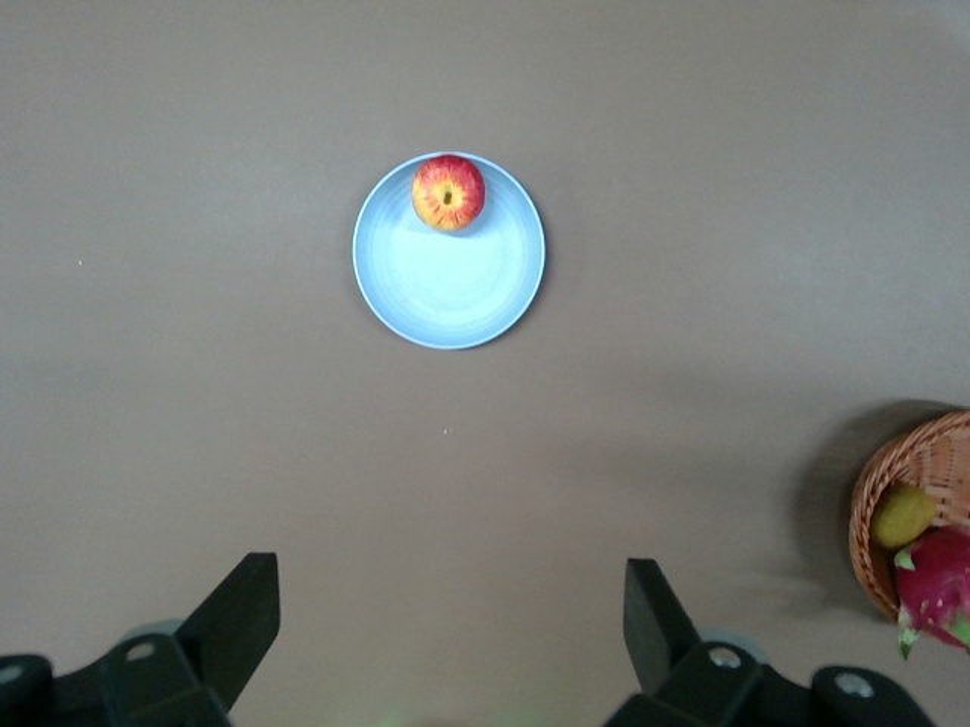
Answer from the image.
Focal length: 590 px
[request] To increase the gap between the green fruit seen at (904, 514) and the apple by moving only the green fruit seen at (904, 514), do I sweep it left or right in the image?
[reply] right
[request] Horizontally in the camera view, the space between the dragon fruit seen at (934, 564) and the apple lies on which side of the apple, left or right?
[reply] right
